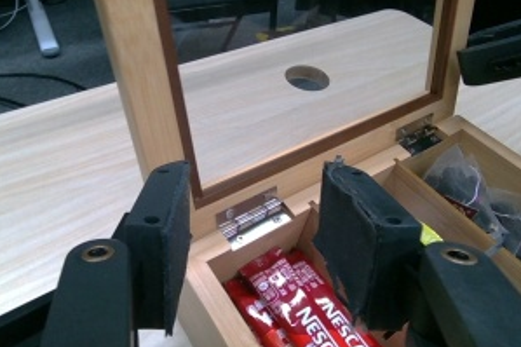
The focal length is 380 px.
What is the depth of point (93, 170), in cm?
30.8
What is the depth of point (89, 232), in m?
0.269
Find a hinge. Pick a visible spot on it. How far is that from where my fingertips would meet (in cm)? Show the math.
Where the fingertips would meet: pixel (256, 199), depth ≈ 11.4 cm
Hinge: pixel (419, 136), depth ≈ 25.0 cm
Ahead = object depth − fingertip depth = 25.0 − 11.4 = 13.6 cm
Right of the fingertips ≈ 11.9 cm
Down from the fingertips ≈ -3.2 cm
Straight-line distance = √(ahead² + right² + down²) = √(13.6² + 11.9² + (-3.2)²) = 18.4 cm
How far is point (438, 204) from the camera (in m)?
0.216
